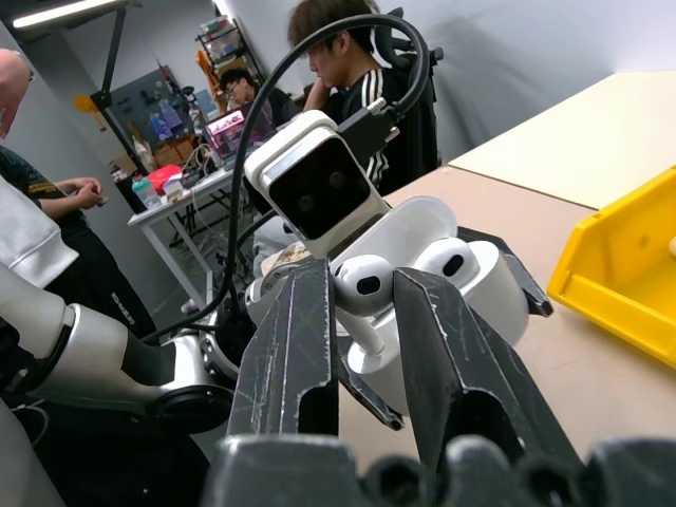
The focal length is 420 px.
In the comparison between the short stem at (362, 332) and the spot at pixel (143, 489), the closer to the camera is the short stem at (362, 332).
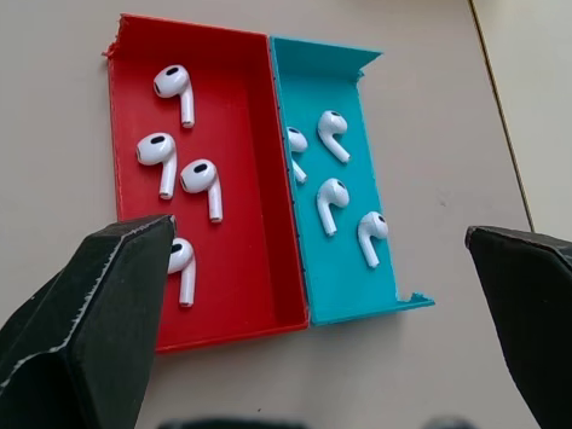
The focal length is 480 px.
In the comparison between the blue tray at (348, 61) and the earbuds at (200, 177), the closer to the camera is the earbuds.
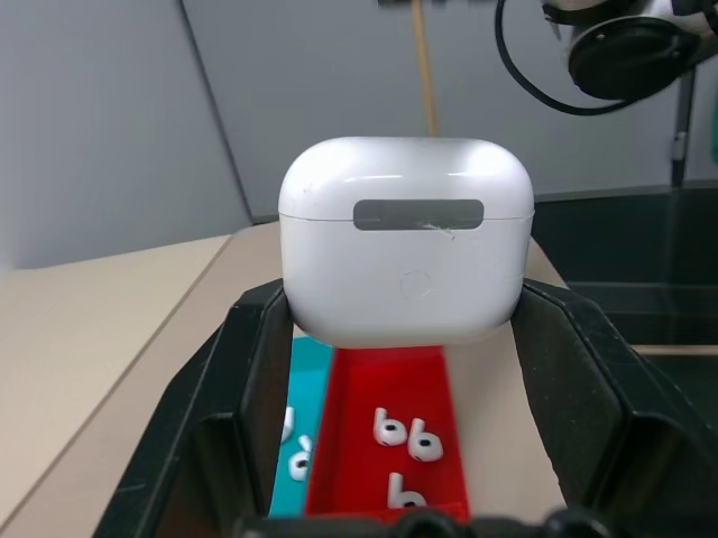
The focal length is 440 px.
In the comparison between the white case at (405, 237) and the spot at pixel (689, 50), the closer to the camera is the white case at (405, 237).
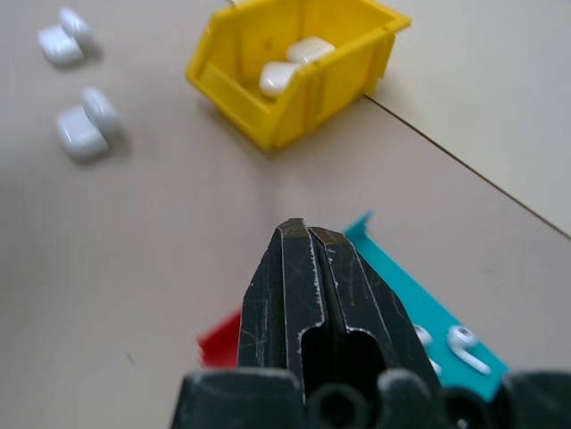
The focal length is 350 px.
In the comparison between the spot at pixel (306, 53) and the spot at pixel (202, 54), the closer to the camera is the spot at pixel (202, 54).
